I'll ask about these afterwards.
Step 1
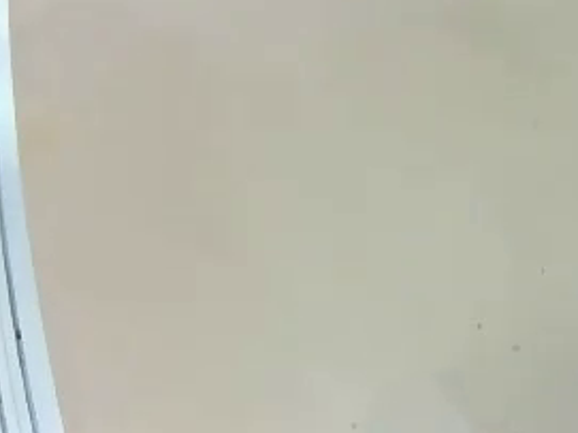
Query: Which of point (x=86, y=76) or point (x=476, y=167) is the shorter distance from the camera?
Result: point (x=476, y=167)
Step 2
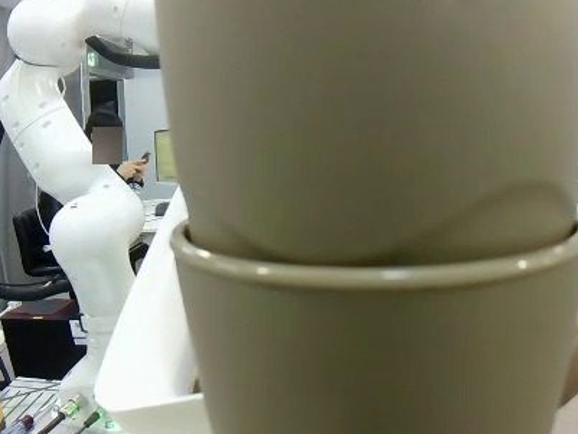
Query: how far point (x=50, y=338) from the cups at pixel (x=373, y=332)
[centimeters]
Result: 237.3 centimeters
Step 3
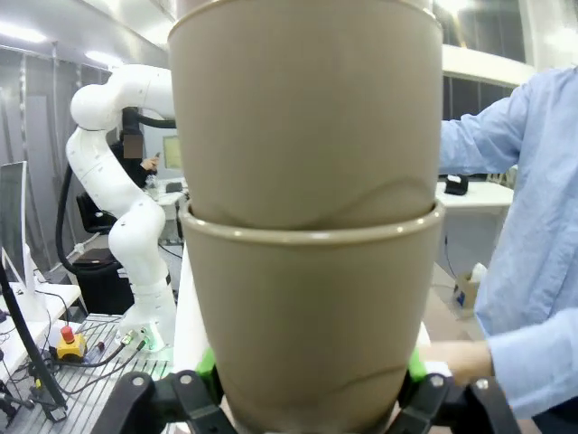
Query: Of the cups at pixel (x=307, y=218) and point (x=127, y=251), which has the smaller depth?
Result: the cups at pixel (x=307, y=218)
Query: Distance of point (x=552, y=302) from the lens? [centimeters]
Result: 41.0 centimeters
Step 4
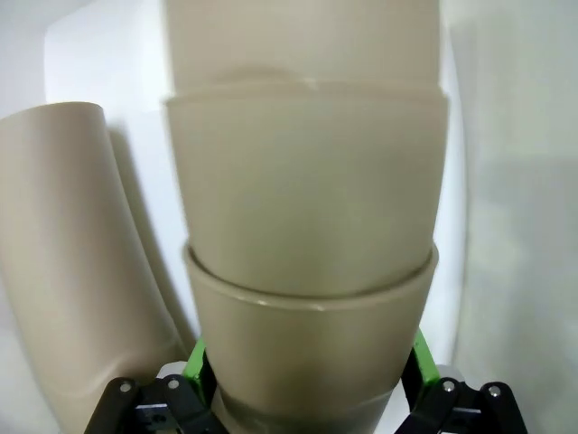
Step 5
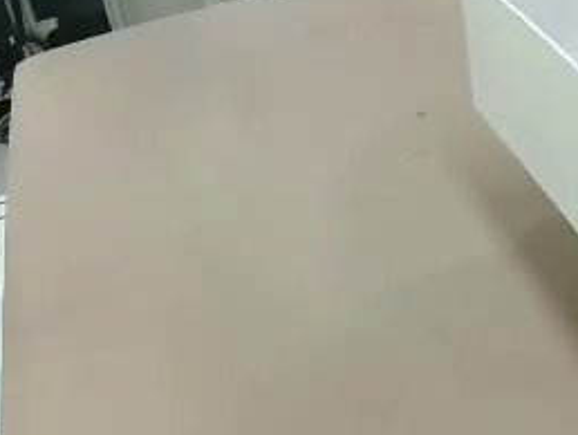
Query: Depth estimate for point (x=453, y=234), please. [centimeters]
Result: 67.6 centimeters
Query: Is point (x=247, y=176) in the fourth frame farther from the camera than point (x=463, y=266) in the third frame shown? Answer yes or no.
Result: no
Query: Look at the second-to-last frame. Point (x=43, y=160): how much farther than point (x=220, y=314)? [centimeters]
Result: 3.0 centimeters
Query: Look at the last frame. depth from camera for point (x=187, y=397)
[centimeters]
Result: 59.5 centimeters
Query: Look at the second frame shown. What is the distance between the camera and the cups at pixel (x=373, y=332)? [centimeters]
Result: 6.3 centimeters
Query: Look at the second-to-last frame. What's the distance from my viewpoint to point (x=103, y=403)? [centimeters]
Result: 7.3 centimeters
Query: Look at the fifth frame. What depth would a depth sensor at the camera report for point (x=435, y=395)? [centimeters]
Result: 56.6 centimeters
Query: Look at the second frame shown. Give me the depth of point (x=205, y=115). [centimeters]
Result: 6.9 centimeters
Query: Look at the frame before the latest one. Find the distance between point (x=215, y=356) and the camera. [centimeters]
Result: 8.7 centimeters
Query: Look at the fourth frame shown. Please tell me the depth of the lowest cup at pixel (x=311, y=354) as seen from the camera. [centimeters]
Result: 7.2 centimeters
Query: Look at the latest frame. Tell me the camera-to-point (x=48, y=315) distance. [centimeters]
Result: 67.5 centimeters
